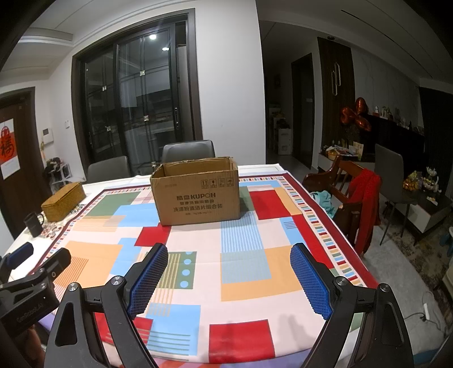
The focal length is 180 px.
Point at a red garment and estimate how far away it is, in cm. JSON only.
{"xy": [364, 188], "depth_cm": 60.2}
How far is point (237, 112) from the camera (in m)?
1.472
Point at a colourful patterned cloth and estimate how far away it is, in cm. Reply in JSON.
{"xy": [228, 299], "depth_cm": 28.0}
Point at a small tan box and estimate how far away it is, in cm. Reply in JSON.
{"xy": [195, 190], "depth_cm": 44.4}
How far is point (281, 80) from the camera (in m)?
3.319
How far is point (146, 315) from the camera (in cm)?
23.9
